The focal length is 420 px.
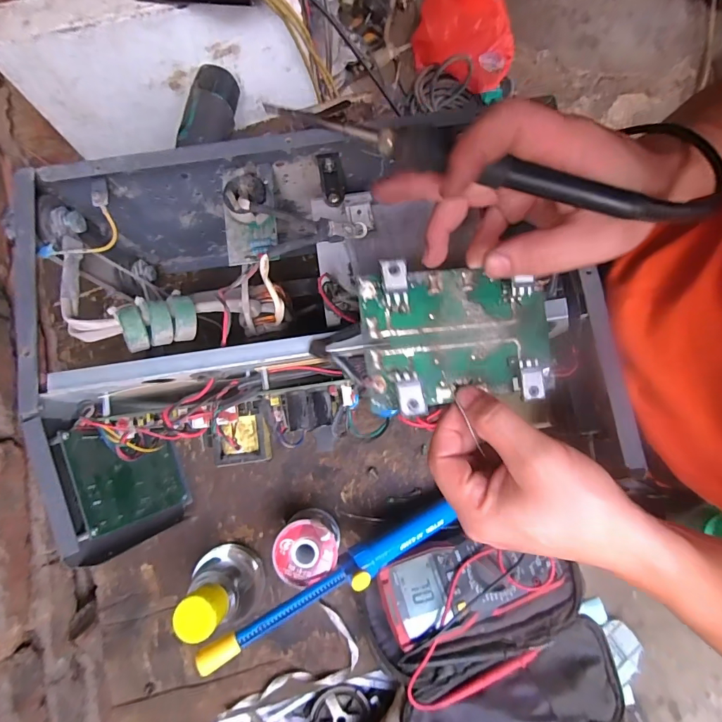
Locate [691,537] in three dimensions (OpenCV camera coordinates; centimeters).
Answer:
(19.1, 10.2, 24.3)

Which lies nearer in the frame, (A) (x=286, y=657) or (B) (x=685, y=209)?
(B) (x=685, y=209)

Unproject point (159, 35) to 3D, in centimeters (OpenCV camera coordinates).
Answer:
(-23.4, -37.7, 48.6)

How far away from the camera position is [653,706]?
121.0 centimetres

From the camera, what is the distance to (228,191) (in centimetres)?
34.1

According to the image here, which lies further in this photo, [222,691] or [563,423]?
[222,691]

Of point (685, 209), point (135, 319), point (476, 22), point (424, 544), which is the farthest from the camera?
point (476, 22)

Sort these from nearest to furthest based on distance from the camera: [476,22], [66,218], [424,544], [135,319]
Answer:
1. [135,319]
2. [66,218]
3. [424,544]
4. [476,22]

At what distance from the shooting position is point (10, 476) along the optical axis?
1.804ft

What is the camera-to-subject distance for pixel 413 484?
19.32 inches

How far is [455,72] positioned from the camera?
4.259ft

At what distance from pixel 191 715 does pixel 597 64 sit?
6.301 feet

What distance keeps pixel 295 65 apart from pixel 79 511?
0.572 m

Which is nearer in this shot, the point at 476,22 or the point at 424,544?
the point at 424,544

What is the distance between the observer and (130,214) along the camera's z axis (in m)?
0.415

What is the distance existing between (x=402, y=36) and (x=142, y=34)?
130.2 centimetres

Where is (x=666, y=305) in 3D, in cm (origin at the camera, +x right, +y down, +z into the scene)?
(23.7, -4.3, 32.5)

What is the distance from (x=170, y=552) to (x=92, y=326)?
0.294 meters

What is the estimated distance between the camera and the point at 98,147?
609 mm

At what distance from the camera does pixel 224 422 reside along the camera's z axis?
332 millimetres

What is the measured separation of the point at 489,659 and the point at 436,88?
147.7 cm

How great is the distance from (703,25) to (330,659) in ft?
6.931

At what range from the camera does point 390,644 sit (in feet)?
1.445
